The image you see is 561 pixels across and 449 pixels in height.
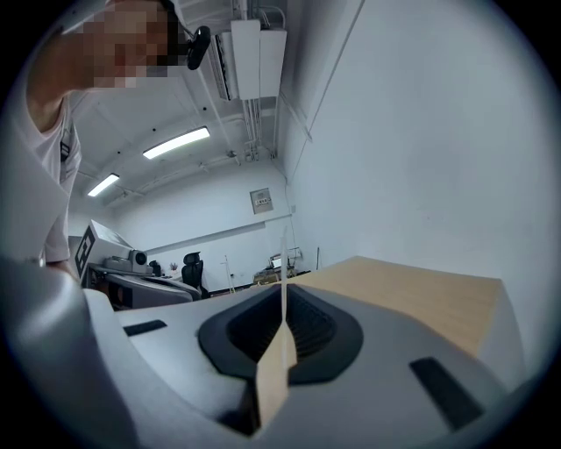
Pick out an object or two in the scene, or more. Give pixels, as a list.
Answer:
- table [421,294]
- card [274,373]

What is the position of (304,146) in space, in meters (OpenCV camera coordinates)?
(0.262, -0.923, 1.473)

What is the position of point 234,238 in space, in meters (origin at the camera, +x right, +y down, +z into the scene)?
(-1.077, 0.361, 2.823)

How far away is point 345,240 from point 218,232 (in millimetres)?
2603

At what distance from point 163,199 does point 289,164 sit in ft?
10.41

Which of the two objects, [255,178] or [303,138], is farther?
[255,178]

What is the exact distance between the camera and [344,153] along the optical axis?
2.798 ft

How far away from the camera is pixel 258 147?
258.8cm

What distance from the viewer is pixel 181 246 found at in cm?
267.5

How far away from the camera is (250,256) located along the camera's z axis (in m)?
2.83

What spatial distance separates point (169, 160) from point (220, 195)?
4.770 feet

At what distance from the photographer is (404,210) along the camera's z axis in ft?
1.72

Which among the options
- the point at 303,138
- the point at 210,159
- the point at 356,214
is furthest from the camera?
the point at 210,159

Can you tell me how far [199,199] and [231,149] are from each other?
4.528 feet

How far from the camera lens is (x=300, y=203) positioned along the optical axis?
7.623 ft

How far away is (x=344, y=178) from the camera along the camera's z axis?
96.0cm

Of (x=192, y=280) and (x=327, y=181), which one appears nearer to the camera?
(x=327, y=181)

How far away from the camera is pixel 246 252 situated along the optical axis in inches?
111.37
